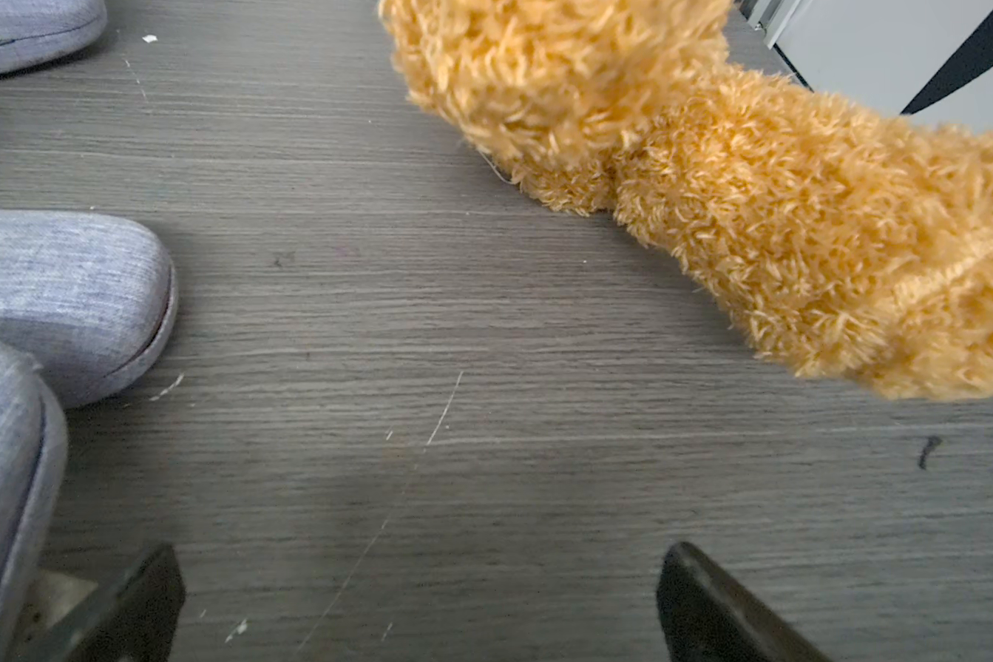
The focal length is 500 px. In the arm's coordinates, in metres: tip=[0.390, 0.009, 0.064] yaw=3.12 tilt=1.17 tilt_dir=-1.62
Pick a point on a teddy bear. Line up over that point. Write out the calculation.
Teddy bear: pixel (894, 251)
Where the gripper would land: (419, 614)
Error right in the image: about 0.112 m
Error up in the image: about 0.060 m
Image right, in the arm's axes = (cos(yaw), sin(yaw)) = (cos(3.12), sin(3.12)) = (-1.000, 0.022)
Image up, in the arm's axes = (-sin(yaw), cos(yaw)) = (-0.022, -1.000)
Move = error right * image right + error up * image up = 0.112 * (-1.000, 0.022) + 0.060 * (-0.022, -1.000) = (-0.113, -0.058) m
Target = tip + move = (0.390, 0.009) + (-0.113, -0.058) = (0.277, -0.049) m
Distance to move = sqrt((-0.113)^2 + (-0.058)^2) = 0.127 m
Lined up to begin with (within 0.02 m)? 0.127 >= 0.02, so no
